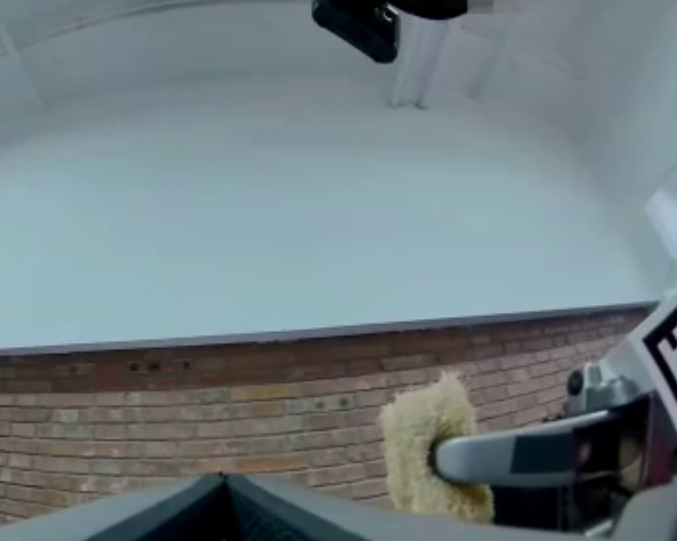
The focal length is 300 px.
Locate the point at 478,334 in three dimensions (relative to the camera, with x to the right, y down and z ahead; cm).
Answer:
(61.5, 25.4, 135.0)

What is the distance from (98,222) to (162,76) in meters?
1.176

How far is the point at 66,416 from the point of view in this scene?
0.664 meters

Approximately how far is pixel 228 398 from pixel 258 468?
9.98 inches

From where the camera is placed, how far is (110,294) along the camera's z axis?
32.51 inches

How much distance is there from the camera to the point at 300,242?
1.147m

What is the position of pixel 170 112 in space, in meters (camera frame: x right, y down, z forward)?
(-0.825, -0.905, 1.419)

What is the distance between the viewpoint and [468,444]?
15.7cm

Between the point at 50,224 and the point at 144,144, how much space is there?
60.4 cm

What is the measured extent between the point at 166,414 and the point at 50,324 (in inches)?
20.99

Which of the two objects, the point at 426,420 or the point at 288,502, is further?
the point at 426,420

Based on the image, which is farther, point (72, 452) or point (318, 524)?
point (72, 452)

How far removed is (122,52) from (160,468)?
7.102ft

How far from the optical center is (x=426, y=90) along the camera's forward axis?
1.921 m

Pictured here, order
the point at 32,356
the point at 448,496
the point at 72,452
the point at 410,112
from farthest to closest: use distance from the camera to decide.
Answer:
the point at 410,112 > the point at 32,356 > the point at 72,452 > the point at 448,496

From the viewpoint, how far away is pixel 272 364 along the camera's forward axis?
1.005m

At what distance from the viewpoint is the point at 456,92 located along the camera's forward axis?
88.43 inches

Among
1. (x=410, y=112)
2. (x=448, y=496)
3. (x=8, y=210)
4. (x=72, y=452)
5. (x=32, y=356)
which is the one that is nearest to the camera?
(x=448, y=496)

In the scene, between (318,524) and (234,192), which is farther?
(234,192)

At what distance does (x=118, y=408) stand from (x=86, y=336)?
27.9cm

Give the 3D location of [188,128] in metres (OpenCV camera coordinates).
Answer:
(-0.692, -0.752, 1.368)

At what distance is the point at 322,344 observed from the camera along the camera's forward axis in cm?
110.2

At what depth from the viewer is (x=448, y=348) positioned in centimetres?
126.3
